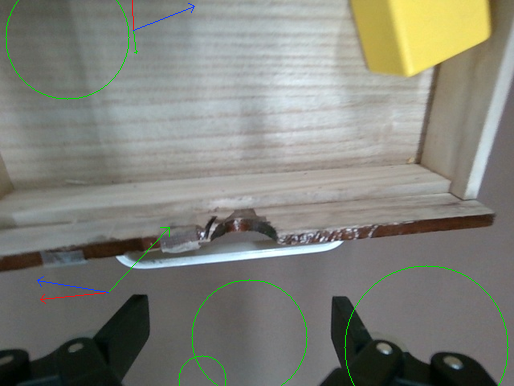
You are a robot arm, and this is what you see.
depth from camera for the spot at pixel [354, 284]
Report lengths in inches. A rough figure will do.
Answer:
about 16 in
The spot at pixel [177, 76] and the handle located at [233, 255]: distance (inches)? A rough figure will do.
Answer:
about 5 in
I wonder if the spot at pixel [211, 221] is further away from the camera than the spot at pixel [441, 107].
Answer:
no
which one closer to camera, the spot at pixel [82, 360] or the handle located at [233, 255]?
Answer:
the spot at pixel [82, 360]
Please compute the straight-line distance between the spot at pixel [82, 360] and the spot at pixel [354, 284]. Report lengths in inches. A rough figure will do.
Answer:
about 14 in
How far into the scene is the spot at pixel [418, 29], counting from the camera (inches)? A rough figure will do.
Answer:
about 6 in
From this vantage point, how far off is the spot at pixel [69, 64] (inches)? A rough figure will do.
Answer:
about 7 in
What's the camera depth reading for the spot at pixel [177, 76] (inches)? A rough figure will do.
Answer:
about 8 in
